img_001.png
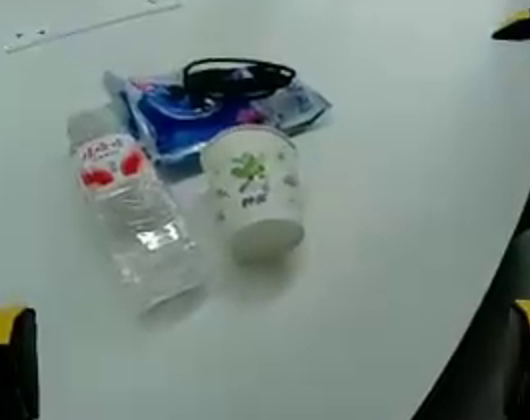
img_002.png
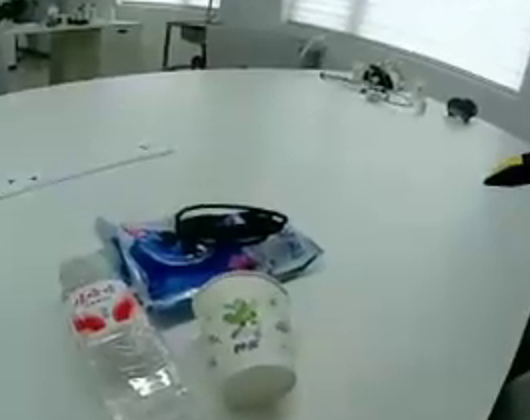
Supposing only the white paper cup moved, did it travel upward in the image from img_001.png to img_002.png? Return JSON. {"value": "no"}
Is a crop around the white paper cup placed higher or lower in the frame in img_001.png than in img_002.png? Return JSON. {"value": "higher"}
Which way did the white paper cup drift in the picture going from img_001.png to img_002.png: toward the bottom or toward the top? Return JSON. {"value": "toward the bottom"}
